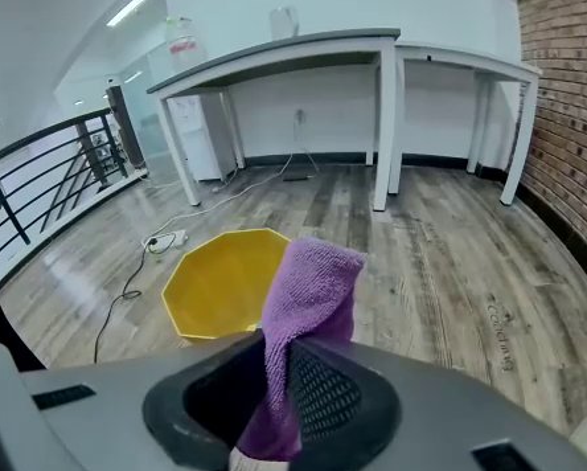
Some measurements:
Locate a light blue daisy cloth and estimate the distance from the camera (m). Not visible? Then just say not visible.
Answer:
not visible
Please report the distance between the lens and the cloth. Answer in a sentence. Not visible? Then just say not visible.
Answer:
The camera is separated from the cloth by 0.10 m.
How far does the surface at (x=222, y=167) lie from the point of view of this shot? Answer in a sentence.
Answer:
The surface at (x=222, y=167) has a depth from the camera of 1.54 m.
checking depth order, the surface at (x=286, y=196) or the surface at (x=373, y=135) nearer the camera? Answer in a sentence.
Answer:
Weighing the surface at (x=286, y=196) against the surface at (x=373, y=135) for camera distance, the nearer is the surface at (x=286, y=196).
